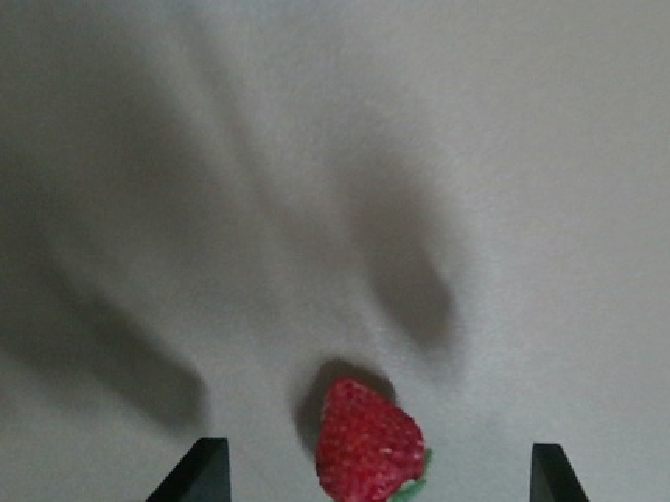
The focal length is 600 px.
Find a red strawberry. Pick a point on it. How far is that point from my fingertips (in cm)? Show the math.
Where the fingertips would meet: pixel (380, 484), depth ≈ 16.4 cm
Red strawberry: pixel (370, 445), depth ≈ 15.2 cm
Forward = object depth - fingertip depth = 15.2 - 16.4 = -1.2 cm
Right of the fingertips ≈ -0.2 cm
Down from the fingertips ≈ -1.5 cm
Total distance = sqrt(forward^2 + right^2 + down^2) = sqrt((-1.2)^2 + (-0.2)^2 + (-1.5)^2) = 1.9 cm
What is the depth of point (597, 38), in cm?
15.4
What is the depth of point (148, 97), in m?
0.13
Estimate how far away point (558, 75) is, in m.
0.15
